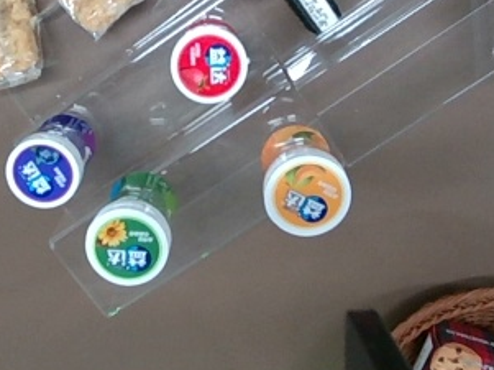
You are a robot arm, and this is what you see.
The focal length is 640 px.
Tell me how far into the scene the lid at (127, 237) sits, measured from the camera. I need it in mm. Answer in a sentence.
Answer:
It's about 412 mm away.
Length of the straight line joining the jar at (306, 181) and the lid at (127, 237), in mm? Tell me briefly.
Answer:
Looks like 121 mm.
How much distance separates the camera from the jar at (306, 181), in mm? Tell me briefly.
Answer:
397 mm or so.
